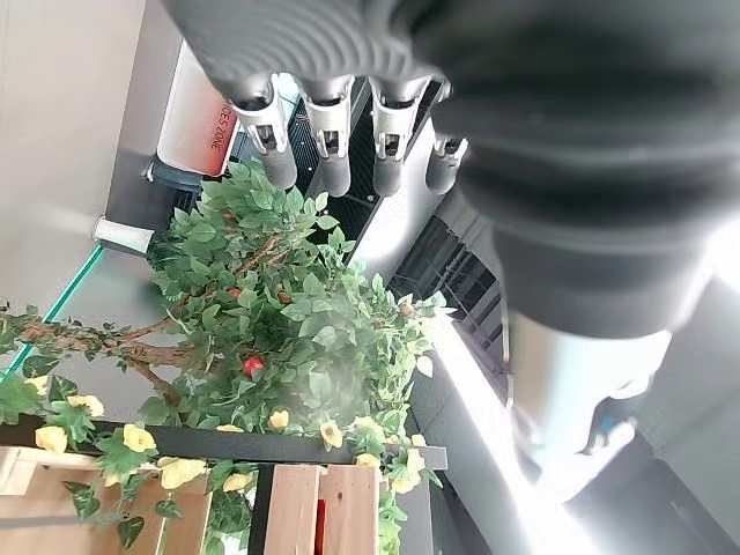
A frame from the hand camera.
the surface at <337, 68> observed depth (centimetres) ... 8
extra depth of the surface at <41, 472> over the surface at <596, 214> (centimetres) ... 11
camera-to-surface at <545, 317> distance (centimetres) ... 8
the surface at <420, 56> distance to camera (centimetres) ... 7
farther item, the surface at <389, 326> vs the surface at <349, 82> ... surface at <389, 326>
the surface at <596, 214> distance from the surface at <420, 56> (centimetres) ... 4
